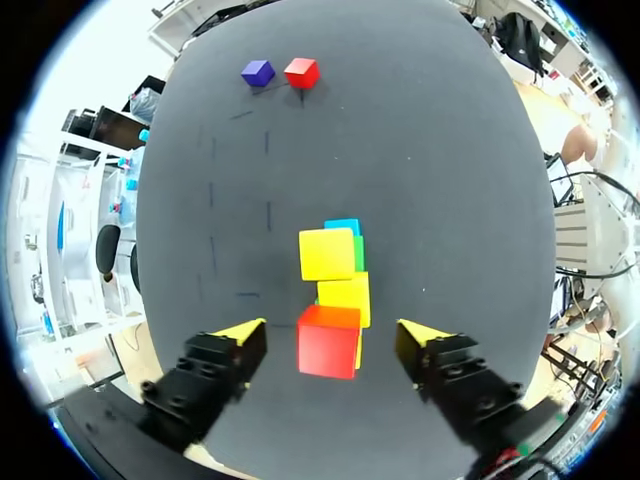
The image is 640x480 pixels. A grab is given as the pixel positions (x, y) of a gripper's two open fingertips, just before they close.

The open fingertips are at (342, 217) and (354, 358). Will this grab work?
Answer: Yes

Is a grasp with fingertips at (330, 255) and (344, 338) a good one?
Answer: No

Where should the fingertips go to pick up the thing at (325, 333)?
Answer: [[297, 308], [381, 286]]

